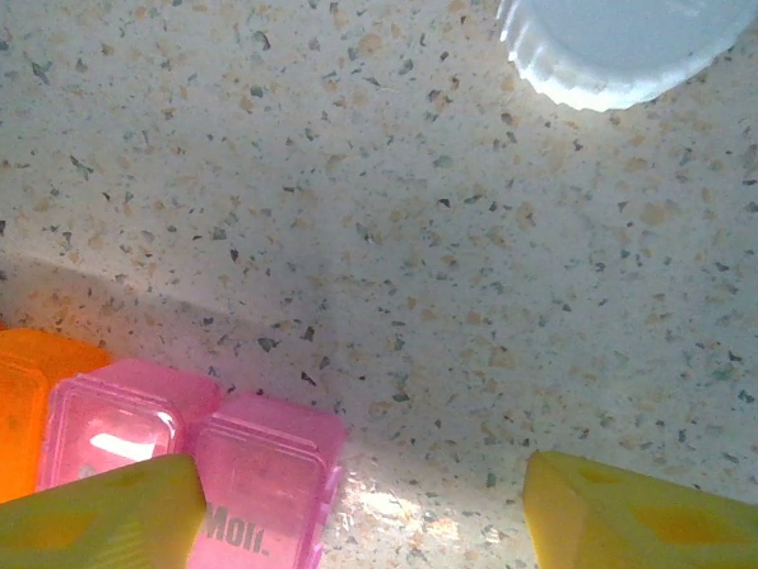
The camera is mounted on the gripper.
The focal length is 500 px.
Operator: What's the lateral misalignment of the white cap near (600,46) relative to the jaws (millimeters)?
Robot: Right by 40 mm.
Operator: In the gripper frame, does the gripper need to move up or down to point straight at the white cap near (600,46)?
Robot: Up.
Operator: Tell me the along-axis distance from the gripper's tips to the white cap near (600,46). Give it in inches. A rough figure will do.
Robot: 1 in.
